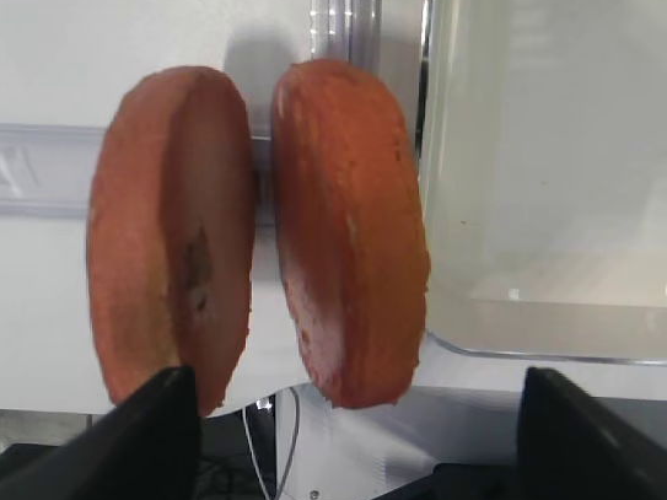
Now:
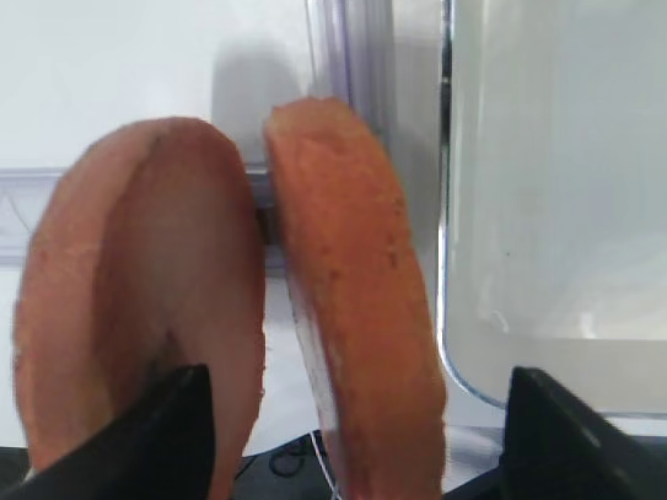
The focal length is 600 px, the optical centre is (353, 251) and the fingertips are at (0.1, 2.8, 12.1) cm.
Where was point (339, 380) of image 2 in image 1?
[353, 243]
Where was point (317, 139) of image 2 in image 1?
[337, 75]
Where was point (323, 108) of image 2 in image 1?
[336, 63]
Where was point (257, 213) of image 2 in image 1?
[254, 173]
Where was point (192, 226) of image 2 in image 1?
[217, 156]
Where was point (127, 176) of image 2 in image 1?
[183, 95]
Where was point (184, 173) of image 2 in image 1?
[215, 112]
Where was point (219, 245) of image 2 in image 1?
[231, 181]
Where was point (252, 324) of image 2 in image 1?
[244, 266]
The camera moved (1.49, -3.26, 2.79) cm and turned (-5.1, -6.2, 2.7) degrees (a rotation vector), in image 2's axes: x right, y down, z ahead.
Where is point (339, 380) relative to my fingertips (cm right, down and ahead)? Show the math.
Same point in image 1: (353, 243)
Lens distortion: small
With the camera's turn undone = (353, 243) rotated by (5.1, 6.2, -2.7) degrees = (417, 188)
Shift in y = 188 - 380 = -192 px
Pixels from centre = 188 - 251 = -63 px
Depth = (focal length · move down - pixels from centre · move ahead) / shift = (600 · (-3.26) - (-63) · 2.79) / (-192) = (-1956 - (-175.77)) / (-192) = -1780.23 / (-192) = 9.3 cm
Right of the camera = (x - centre x) · depth / focal length = (339 - 353) · 9.3 / 600 = -0.2 cm
Down from the camera = (y - centre y) · depth / focal length = (380 - 251) · 9.3 / 600 = 2.0 cm
Offset = (right, down, depth) - fingertips = (-0.2, 2.0, 9.3) - (0.1, 2.8, 12.1) = (-0.3, -0.8, -2.8) cm
Between the fingers? maybe
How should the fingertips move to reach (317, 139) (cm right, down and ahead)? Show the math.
Same point in image 1: (337, 75)
Lens distortion: small
With the camera's turn undone = (337, 75) rotated by (5.1, 6.2, -2.7) degrees = (393, 14)
Shift in y = 14 - 139 = -125 px
Pixels from centre = 14 - 251 = -237 px
Depth = (focal length · move down - pixels from centre · move ahead) / shift = (600 · (-3.26) - (-237) · 2.79) / (-125) = (-1956 - (-661.23)) / (-125) = -1294.77 / (-125) = 10.4 cm
Right of the camera = (x - centre x) · depth / focal length = (317 - 353) · 10.4 / 600 = -0.6 cm
Down from the camera = (y - centre y) · depth / focal length = (139 - 251) · 10.4 / 600 = -1.9 cm
Offset = (right, down, depth) - fingertips = (-0.6, -1.9, 10.4) - (0.1, 2.8, 12.1) = (-0.7, -4.7, -1.7) cm
Between the fingers? no
